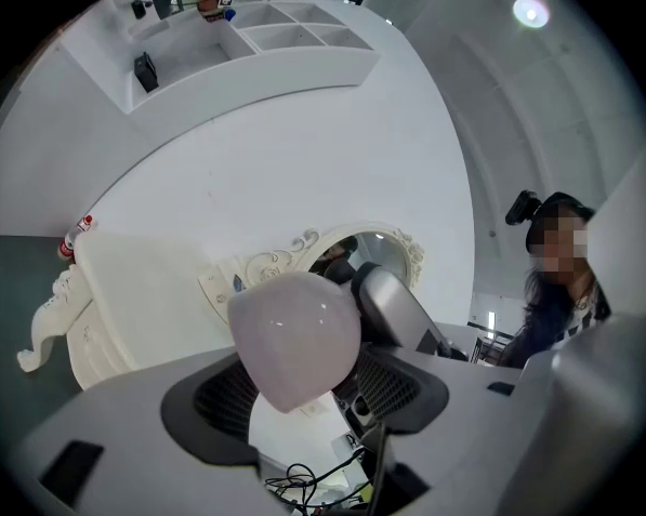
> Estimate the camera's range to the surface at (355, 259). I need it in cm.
71.8
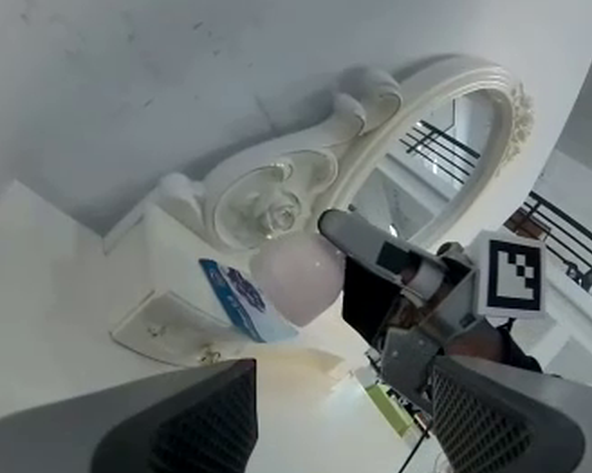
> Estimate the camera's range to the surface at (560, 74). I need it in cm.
57.0
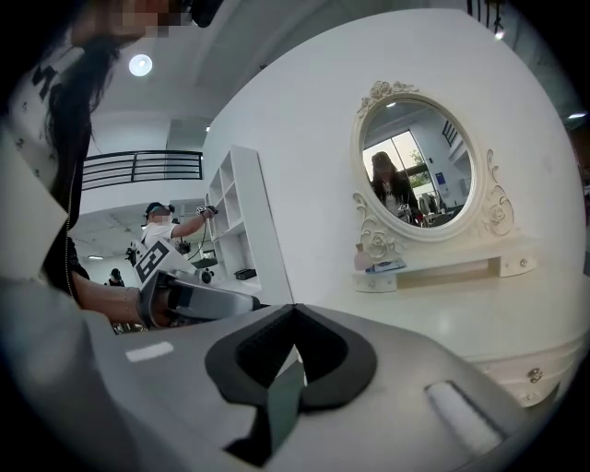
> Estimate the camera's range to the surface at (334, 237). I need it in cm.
76.2
